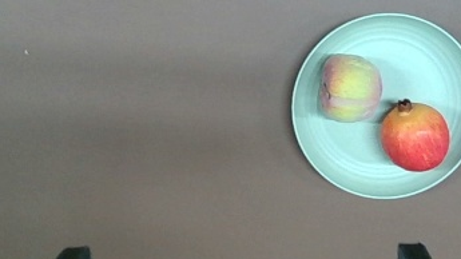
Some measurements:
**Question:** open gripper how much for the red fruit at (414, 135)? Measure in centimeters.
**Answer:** Around 8 centimeters across.

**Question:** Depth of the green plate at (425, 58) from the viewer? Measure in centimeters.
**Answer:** Close to 63 centimeters.

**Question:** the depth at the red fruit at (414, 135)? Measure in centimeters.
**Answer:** Its depth is about 58 centimeters.

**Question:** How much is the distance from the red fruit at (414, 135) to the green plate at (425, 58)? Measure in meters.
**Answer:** That's roughly 0.10 meters.

